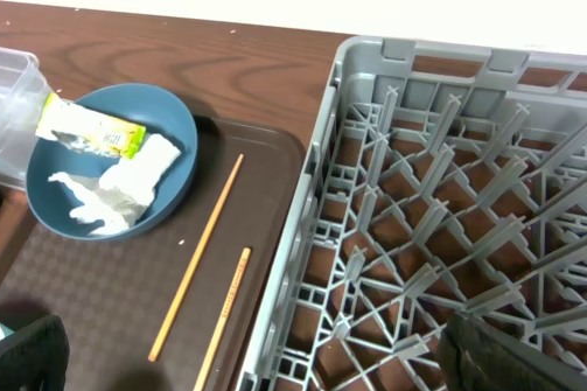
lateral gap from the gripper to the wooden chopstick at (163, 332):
3 in left
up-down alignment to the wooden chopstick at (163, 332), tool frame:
8 in down
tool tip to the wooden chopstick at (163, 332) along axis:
8 in
